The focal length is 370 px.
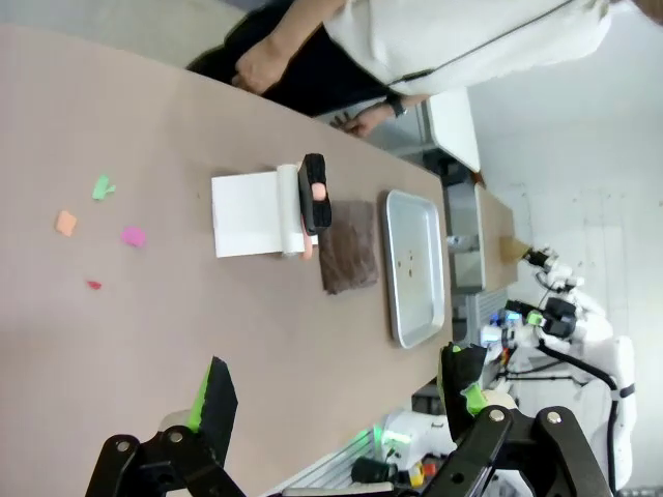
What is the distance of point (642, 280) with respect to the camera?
115.88 inches

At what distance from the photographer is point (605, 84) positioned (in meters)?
2.482

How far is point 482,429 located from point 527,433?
0.69 inches

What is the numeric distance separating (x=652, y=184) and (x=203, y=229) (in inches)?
167.67

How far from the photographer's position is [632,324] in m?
2.994

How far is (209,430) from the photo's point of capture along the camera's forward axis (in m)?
0.104

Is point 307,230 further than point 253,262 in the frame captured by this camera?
No

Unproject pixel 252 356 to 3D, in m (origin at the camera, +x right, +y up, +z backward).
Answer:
(-0.119, -0.122, -0.494)

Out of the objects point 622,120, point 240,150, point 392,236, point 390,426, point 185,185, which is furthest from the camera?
point 622,120

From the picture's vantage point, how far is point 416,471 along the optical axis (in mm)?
1049

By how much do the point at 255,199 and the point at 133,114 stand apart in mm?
186

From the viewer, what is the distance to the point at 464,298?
2104 millimetres

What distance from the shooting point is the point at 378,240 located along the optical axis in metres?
0.804

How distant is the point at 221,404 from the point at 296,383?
1.520ft

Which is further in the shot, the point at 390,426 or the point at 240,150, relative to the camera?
the point at 390,426

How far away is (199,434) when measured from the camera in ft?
0.318

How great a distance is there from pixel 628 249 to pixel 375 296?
3694mm

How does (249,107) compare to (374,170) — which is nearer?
(249,107)

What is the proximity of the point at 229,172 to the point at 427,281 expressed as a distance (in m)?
0.676

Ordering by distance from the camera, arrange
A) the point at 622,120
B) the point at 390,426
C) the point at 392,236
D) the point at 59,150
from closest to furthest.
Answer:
the point at 59,150, the point at 392,236, the point at 390,426, the point at 622,120

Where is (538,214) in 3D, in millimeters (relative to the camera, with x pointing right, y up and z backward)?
(2148, 572, -3624)

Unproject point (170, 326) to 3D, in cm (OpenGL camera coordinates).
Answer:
(-19.3, -6.7, -39.6)

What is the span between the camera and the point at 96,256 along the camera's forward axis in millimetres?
328
